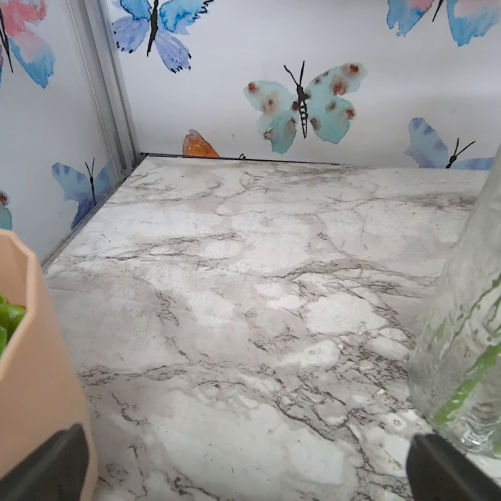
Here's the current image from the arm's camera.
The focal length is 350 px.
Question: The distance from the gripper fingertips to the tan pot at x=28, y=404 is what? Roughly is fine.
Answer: Around 70 mm to the tan pot.

